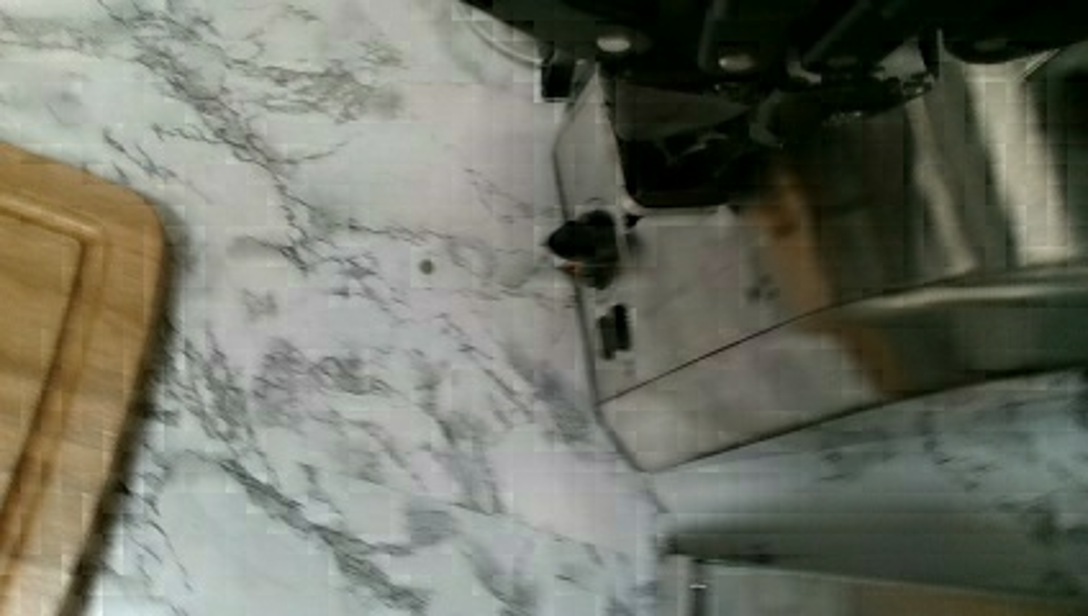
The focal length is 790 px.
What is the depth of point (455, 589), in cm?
28.8
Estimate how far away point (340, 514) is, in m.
0.284
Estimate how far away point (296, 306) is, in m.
0.300
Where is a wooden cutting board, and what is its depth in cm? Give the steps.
Location: (80, 232)
Opposite edges: (82, 173), (82, 555)
Span in the image = 555 - 173 = 382 px
Actual span ≈ 12.7 cm
Depth = focal length × actual span / span in the image = 790 × 12.7 / 382 = 26.3 cm
